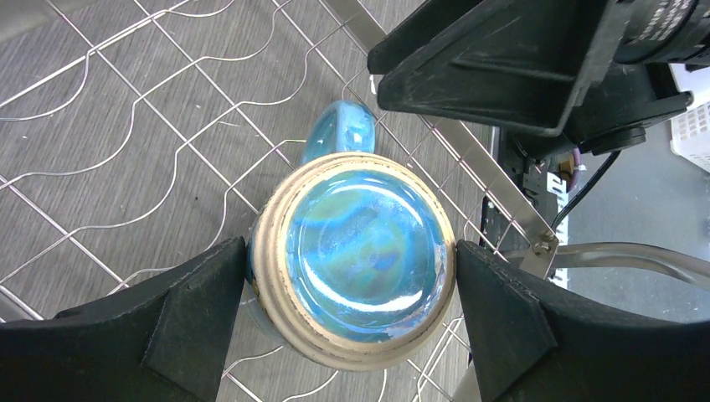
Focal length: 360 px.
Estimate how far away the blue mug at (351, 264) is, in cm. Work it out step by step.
Real span ≈ 7.9 cm
Opposite edges: (298, 351), (410, 171)
Span in pixels = sqrt((410 - 298)^2 + (351 - 171)^2) = 212 px
Depth = focal length * real span / span in pixels = 360 * 7.9 / 212 = 13.4 cm
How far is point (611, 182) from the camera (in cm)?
50.0
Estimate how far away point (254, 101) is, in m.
0.30
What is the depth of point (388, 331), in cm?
12.7
